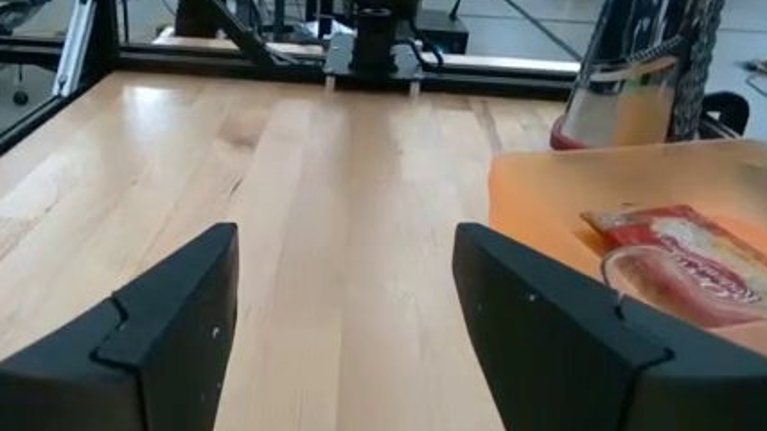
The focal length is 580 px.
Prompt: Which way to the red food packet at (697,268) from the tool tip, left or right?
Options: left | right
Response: right

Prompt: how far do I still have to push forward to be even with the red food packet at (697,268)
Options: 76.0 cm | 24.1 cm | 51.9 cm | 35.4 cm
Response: 24.1 cm

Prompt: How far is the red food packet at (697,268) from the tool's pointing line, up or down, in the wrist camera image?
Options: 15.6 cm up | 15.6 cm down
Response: 15.6 cm down

